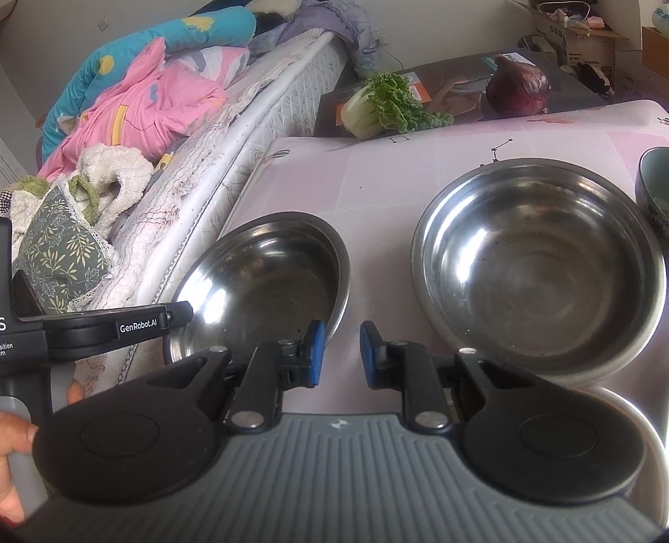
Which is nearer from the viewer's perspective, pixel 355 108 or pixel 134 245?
pixel 134 245

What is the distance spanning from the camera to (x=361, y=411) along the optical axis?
0.18 metres

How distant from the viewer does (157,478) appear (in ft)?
0.11

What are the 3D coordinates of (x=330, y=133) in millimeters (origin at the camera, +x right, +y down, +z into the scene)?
(-17, -221, 537)

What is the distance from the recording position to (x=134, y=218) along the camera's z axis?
405 millimetres

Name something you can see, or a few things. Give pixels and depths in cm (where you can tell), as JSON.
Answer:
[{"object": "dark ceramic bowl", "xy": [654, 188]}, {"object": "larger steel bowl", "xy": [539, 262], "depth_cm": 19.0}]

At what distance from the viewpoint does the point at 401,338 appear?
7.92 inches

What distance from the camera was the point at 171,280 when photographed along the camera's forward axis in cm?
40.5

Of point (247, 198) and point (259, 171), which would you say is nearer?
point (247, 198)

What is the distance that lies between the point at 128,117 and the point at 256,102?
0.29m

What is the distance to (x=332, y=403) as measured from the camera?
0.19 meters

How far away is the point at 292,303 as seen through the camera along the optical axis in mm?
212

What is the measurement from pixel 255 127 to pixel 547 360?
64.7 cm

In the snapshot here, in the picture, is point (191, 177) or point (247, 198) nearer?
point (247, 198)

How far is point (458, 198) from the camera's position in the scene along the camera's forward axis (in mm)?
208

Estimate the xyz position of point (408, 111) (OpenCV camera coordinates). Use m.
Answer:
(0.096, -0.201, 0.398)

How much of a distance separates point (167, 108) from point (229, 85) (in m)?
0.30

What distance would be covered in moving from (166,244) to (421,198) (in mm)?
336
